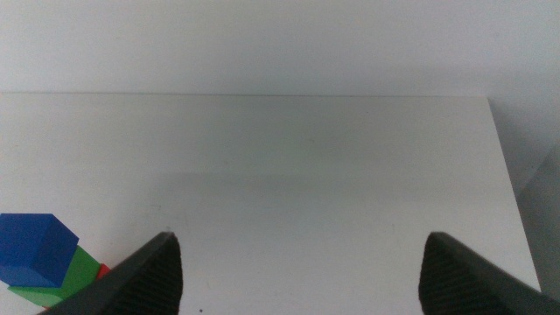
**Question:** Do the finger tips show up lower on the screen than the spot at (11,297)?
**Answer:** no

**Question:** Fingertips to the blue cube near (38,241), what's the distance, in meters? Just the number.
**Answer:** 0.317

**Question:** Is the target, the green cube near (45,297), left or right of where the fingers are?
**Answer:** left

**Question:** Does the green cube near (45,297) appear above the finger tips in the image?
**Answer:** no

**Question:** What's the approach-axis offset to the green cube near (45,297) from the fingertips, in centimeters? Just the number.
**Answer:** 20.9

